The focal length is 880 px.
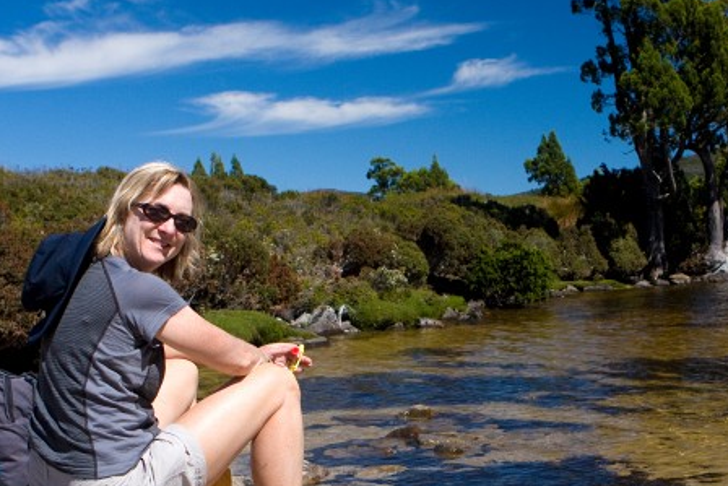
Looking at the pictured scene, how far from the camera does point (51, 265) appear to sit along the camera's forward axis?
12.3ft

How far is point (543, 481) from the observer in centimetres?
776

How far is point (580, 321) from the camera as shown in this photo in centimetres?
2327

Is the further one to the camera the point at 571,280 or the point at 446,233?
the point at 571,280

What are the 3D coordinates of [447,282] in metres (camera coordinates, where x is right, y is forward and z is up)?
(3.06, 31.75, -1.42)

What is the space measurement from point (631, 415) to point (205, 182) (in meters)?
30.0

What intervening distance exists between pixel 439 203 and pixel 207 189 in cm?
1164

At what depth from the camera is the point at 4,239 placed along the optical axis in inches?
554

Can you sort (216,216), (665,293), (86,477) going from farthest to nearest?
(665,293) → (216,216) → (86,477)

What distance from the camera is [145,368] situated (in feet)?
12.1

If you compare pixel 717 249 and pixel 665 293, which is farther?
pixel 717 249

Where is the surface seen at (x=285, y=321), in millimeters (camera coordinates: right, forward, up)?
(-1919, 21822, -1928)

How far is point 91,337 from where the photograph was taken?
141 inches

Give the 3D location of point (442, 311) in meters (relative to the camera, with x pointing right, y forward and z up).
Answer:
(2.27, 25.00, -1.96)

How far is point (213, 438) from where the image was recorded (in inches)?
151

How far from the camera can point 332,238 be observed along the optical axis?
97.3ft

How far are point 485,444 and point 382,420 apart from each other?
1.85 m

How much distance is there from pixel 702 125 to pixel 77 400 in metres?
41.8

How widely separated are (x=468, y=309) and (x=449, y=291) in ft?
18.2

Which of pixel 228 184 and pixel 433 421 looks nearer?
pixel 433 421

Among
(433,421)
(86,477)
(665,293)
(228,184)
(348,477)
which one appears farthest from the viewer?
(228,184)

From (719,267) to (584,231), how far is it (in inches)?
291

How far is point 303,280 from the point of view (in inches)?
957
